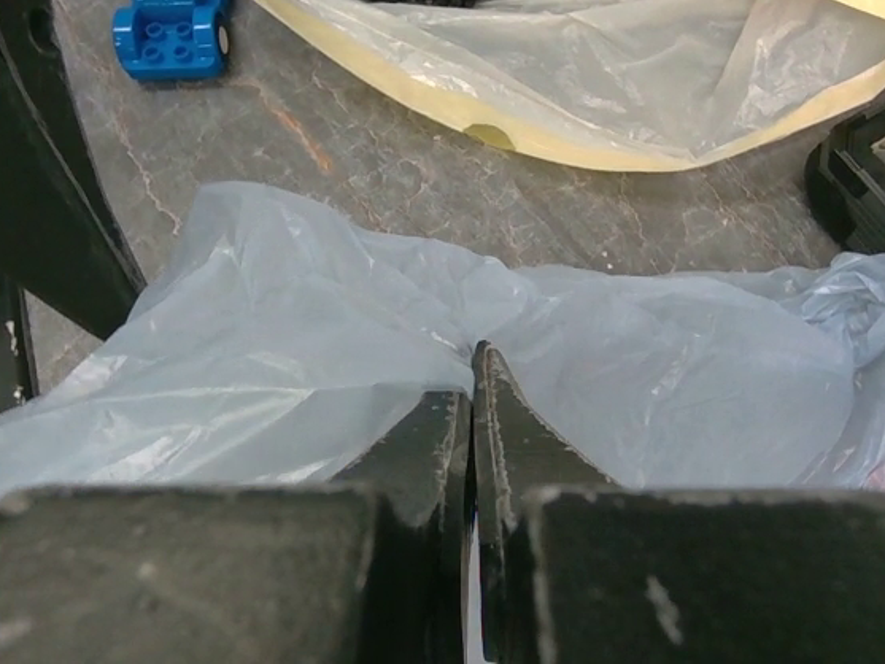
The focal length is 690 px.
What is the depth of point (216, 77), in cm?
40.1
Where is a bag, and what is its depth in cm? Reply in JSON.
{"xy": [641, 67], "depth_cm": 38.9}
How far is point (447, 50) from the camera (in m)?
0.387
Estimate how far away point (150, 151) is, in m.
0.381
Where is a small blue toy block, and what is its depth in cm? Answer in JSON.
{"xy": [169, 32], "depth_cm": 38.9}
